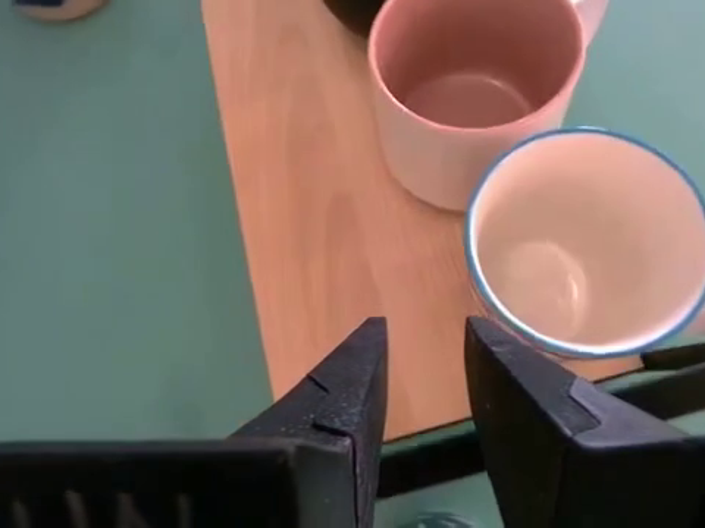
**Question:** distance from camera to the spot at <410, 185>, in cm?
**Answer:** 26.3cm

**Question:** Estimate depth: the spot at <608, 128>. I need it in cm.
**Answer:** 32.3cm

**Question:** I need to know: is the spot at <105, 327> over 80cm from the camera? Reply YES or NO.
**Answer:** NO

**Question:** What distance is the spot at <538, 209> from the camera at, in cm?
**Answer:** 20.4cm

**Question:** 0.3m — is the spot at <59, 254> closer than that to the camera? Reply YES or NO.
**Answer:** NO

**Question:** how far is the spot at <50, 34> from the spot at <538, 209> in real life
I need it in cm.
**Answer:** 47.6cm

